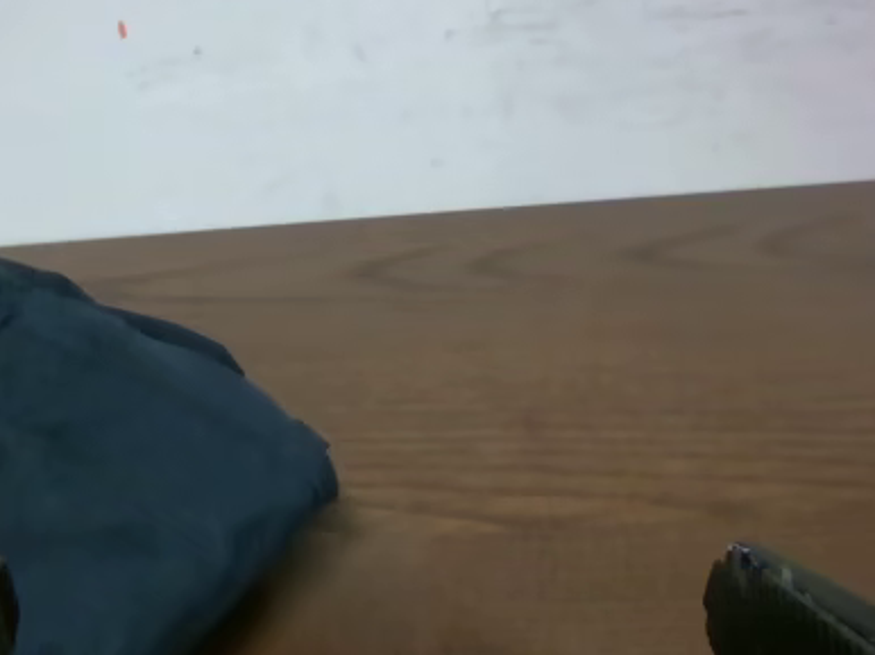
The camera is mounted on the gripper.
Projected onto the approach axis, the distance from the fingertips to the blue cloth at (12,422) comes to 6.3 in.
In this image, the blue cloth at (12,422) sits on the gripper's left.
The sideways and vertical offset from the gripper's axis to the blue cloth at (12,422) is 5.2 in left and 3.2 in down.
